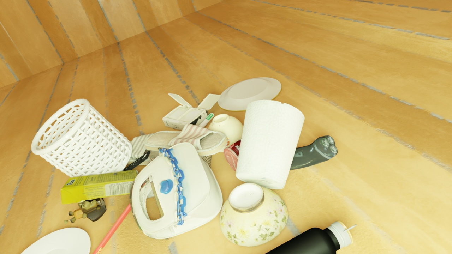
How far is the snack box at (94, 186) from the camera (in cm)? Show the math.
Opposite edges: (60, 192), (133, 181)
Actual size across the line of sight ≈ 18.6 cm
Size in the image = √((133 - 60)² + (192 - 181)²) = 74 px
Focal length ≈ 320 px
Distance = focal length · actual size / size in the image = 320 · 18.6 / 74 = 80.4 cm
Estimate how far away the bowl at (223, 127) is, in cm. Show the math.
Opposite edges: (215, 115), (239, 140)
Actual size across the line of sight ≈ 9.7 cm
Size in the image = √((239 - 215)² + (140 - 115)²) = 35 px
Distance = focal length · actual size / size in the image = 320 · 9.7 / 35 = 88.7 cm
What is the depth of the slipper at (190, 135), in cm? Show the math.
Opposite edges: (150, 135), (228, 144)
Actual size across the line of sight ≈ 20.7 cm
Size in the image = √((228 - 150)² + (144 - 135)²) = 79 px
Distance = focal length · actual size / size in the image = 320 · 20.7 / 79 = 83.8 cm
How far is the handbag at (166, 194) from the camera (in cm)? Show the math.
Opposite edges: (132, 214), (214, 173)
Actual size across the line of sight ≈ 20.0 cm
Size in the image = √((214 - 132)² + (214 - 173)²) = 92 px
Distance = focal length · actual size / size in the image = 320 · 20.0 / 92 = 69.6 cm
